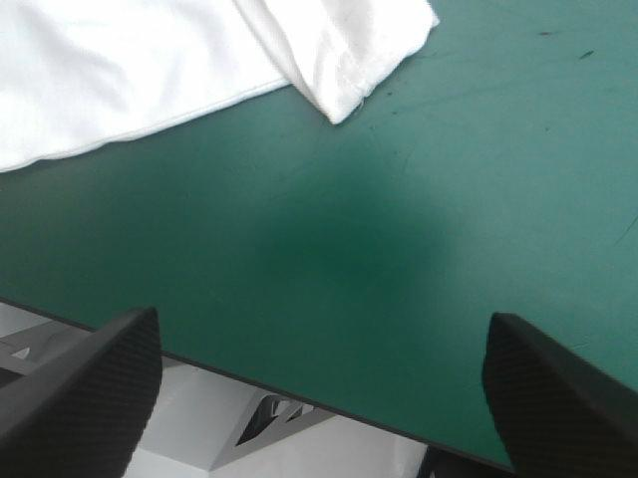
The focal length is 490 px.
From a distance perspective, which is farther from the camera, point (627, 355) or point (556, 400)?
point (627, 355)

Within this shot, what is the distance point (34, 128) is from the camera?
0.716 ft

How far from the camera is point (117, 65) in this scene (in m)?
0.212

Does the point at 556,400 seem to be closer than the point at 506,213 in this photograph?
Yes

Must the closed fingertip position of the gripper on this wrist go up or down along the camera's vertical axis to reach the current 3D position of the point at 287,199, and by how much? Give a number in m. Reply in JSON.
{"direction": "up", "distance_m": 0.039}

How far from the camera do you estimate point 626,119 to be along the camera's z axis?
206 mm

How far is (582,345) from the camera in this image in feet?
0.721

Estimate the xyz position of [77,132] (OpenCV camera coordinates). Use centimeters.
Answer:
(-10.6, -3.6, 21.8)

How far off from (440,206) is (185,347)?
133 millimetres

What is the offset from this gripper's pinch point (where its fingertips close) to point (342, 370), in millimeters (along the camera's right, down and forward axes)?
(10, 40, 105)

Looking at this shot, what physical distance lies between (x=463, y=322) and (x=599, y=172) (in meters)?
0.086

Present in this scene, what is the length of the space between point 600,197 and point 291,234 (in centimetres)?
13.3

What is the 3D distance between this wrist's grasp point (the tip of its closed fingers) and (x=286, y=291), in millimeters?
103

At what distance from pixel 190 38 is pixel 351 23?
0.224 ft

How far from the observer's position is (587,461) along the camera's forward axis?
0.262 feet

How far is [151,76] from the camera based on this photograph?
213mm

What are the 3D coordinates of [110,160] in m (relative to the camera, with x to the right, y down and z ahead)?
(-0.093, -0.024, 0.221)

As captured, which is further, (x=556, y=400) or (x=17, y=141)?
(x=17, y=141)

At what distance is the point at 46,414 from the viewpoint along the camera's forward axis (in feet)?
0.246

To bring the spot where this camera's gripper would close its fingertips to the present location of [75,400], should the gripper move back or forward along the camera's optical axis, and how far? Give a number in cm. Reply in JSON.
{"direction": "back", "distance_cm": 3.9}

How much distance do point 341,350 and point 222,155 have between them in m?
0.103

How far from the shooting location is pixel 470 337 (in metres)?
0.222

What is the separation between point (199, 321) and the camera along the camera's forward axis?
0.229 m

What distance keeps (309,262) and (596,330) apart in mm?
130

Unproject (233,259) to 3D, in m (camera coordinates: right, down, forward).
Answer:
(-0.038, 0.020, 0.224)
